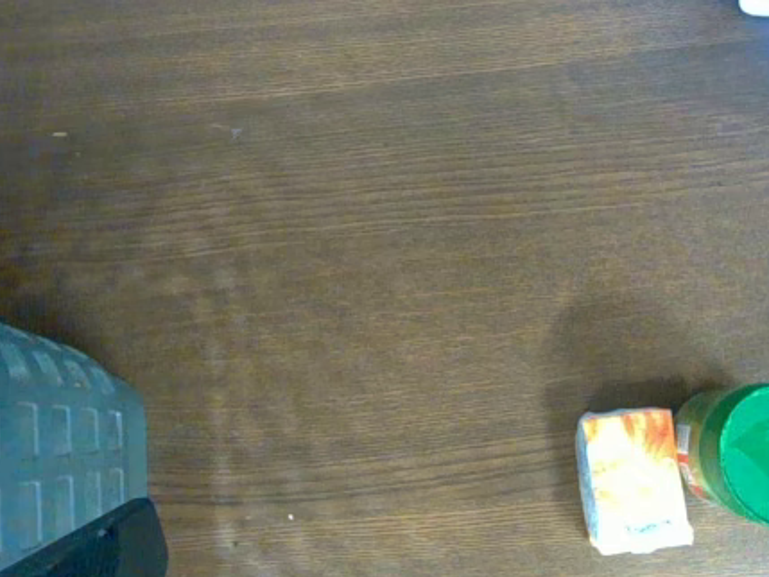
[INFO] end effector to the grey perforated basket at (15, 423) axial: 5.0 in.
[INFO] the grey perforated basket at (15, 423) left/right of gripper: Left.
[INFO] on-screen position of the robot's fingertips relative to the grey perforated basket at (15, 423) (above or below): Below.
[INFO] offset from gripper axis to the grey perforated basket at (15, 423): Left by 7.3 in, down by 2.8 in.
